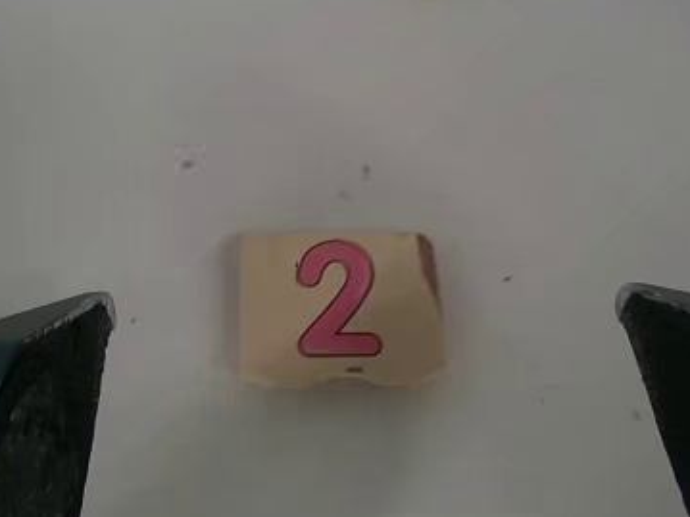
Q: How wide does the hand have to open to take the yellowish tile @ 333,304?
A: 0.032 m
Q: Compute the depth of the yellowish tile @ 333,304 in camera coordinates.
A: 0.123 m
